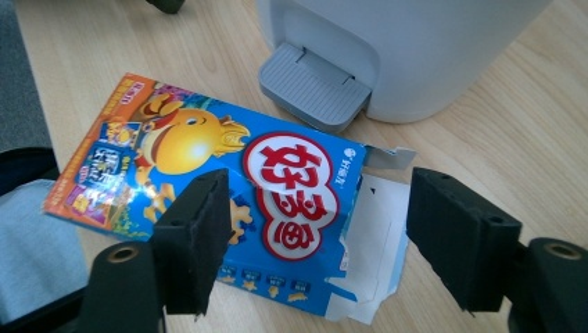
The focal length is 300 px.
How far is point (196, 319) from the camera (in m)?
0.17
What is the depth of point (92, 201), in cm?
15.1
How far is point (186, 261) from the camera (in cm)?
6.8
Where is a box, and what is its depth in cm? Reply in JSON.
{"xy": [168, 135], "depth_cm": 15.4}
